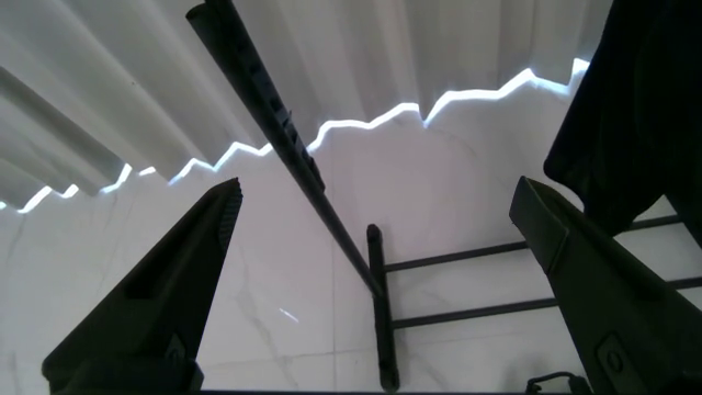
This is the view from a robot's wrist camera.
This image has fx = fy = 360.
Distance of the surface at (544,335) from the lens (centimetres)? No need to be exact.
I'd estimate 73 centimetres.
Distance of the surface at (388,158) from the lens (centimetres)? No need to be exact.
I'd estimate 108 centimetres.
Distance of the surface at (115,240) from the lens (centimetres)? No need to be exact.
I'd estimate 121 centimetres.
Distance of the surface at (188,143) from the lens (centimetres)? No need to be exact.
I'd estimate 116 centimetres.
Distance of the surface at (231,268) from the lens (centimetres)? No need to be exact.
I'd estimate 103 centimetres.
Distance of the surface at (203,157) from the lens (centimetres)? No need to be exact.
I'd estimate 121 centimetres.
